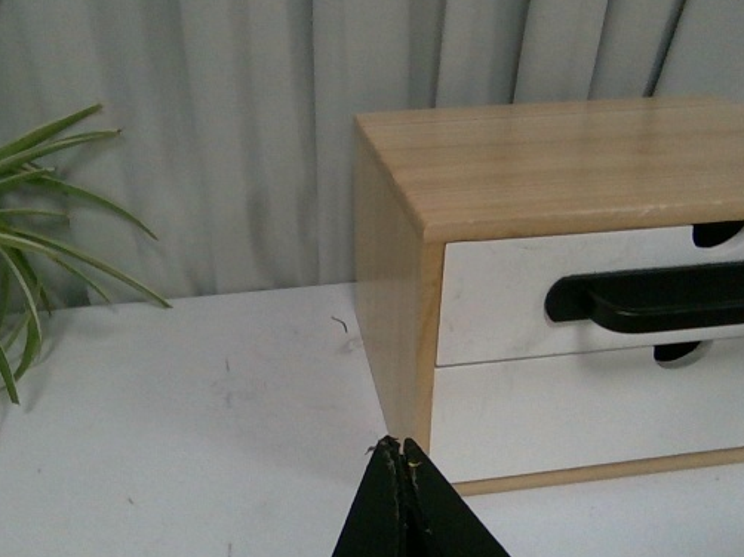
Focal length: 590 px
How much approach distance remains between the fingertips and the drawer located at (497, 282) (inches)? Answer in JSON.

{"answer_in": 8.3}

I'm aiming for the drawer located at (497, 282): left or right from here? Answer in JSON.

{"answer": "right"}

